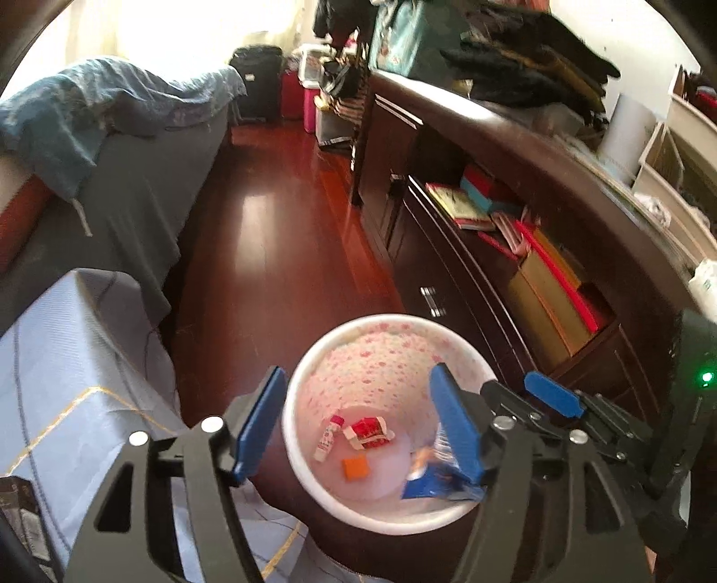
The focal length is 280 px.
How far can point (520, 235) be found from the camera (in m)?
0.549

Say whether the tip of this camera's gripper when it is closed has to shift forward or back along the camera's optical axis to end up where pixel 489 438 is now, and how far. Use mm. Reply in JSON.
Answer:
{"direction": "back", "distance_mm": 62}

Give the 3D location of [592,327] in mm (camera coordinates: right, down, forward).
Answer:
(345, 44, 299)

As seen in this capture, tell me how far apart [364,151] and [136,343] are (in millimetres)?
1021

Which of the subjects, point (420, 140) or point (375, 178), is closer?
point (420, 140)

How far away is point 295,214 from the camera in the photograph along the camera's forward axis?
1124 mm

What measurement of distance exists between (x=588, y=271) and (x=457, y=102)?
0.411 meters

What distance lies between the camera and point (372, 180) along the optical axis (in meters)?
0.961

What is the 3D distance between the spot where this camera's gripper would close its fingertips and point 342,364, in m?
0.195

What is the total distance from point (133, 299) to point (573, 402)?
520 millimetres

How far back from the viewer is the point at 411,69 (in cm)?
53.3

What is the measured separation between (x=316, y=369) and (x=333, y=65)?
1533 millimetres

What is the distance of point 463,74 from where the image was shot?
39.6 cm

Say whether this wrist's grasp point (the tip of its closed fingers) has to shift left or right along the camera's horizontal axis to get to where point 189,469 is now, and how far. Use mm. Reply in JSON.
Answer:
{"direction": "left", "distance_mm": 43}

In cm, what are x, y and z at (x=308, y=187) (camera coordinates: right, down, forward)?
(-25.8, -55.0, 128.4)

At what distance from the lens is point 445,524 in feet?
0.535

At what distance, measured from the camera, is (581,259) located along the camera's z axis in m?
0.265

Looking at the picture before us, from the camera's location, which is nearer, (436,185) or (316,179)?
(436,185)

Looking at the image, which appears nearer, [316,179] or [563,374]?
[563,374]

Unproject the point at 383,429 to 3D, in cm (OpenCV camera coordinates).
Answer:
(3.8, 21.3, 40.9)

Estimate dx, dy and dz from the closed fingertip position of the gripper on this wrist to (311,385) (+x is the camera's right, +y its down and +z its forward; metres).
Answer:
(-0.049, 0.056, 0.140)

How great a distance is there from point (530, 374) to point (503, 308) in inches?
10.79

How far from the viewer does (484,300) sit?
47.0 cm

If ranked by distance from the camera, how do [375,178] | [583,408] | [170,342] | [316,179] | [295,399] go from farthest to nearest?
[316,179]
[375,178]
[170,342]
[295,399]
[583,408]

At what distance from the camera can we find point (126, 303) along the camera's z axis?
11.24 inches

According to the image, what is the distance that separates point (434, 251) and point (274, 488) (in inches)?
25.62

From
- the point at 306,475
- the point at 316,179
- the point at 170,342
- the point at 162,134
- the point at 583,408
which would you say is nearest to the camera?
the point at 583,408
